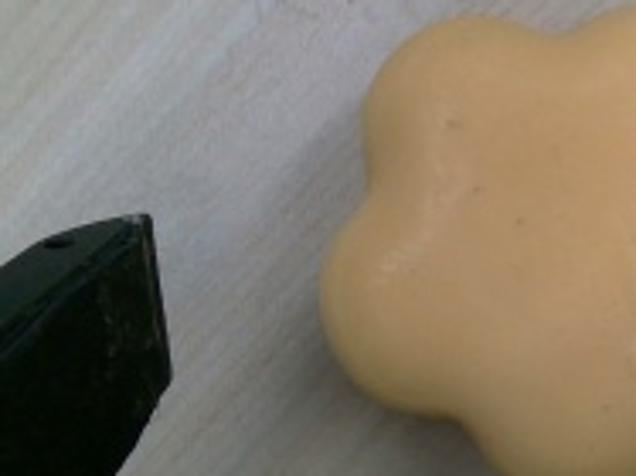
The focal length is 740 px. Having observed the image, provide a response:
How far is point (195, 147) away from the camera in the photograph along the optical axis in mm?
130

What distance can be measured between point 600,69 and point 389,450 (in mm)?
68

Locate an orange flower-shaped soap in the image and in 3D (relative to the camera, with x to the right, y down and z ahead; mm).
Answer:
(579, 249), at (30, 1, 81)

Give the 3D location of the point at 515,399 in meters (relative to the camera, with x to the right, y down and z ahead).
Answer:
(0.022, 0.018, 0.081)

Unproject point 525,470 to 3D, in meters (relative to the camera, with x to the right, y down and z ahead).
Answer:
(0.024, 0.027, 0.082)

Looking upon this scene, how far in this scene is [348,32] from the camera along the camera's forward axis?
0.413 feet

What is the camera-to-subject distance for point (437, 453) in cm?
11.6

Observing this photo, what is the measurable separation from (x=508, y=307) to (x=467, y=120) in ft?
0.074

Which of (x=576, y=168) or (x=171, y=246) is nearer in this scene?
(x=576, y=168)

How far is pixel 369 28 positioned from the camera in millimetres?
125

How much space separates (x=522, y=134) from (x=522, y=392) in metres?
0.030

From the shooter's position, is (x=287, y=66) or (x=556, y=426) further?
(x=287, y=66)

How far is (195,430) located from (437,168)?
6.4cm

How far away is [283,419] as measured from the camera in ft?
0.401

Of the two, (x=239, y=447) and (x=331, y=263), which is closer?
(x=331, y=263)

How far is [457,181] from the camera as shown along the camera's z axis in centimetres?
8.5

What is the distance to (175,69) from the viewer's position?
132mm

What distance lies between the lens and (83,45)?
136 mm
